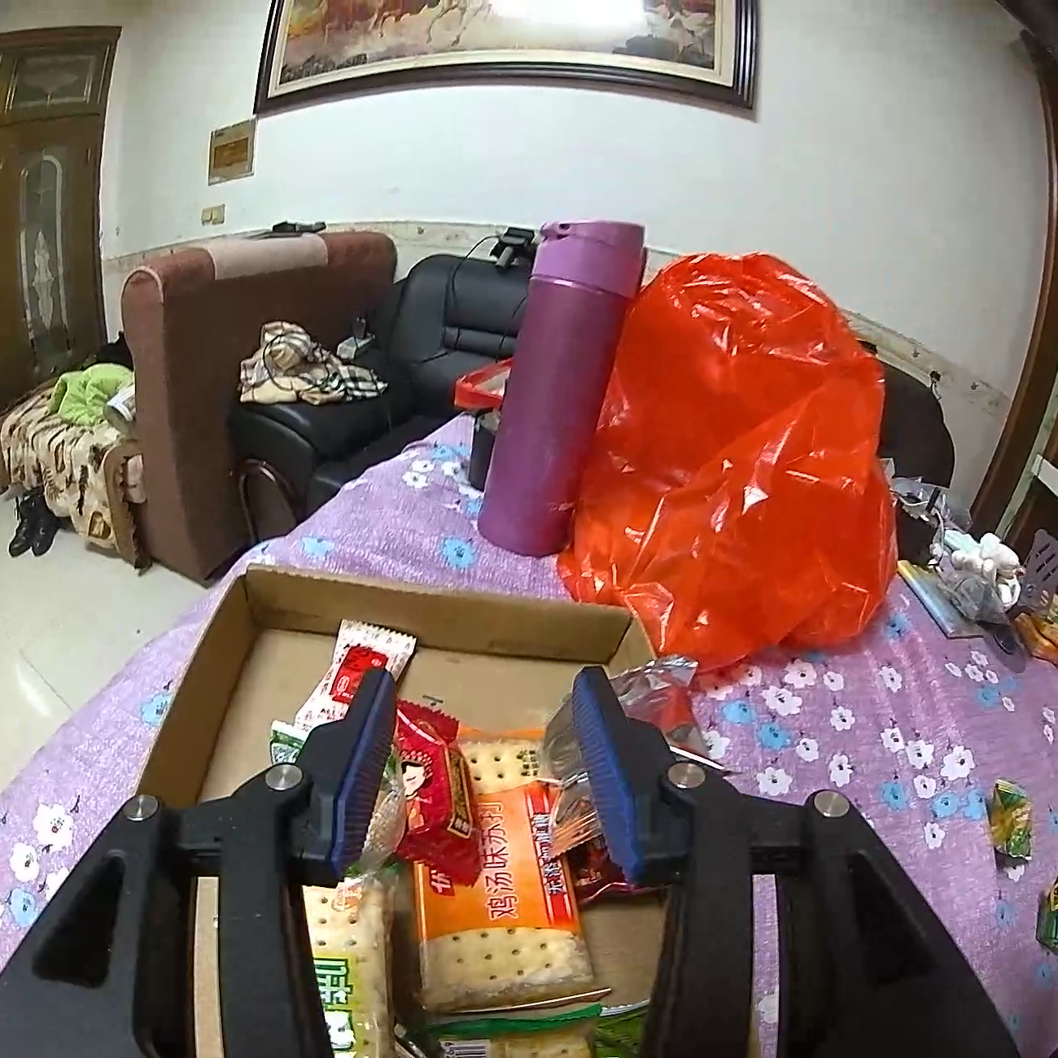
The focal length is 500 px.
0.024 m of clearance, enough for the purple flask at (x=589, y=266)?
Nope
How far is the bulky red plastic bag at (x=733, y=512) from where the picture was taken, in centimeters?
22.9 cm
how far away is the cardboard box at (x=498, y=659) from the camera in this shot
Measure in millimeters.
258 mm
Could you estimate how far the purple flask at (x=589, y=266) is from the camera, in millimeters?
249 mm
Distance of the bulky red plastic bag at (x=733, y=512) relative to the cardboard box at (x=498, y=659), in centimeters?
14.3 cm
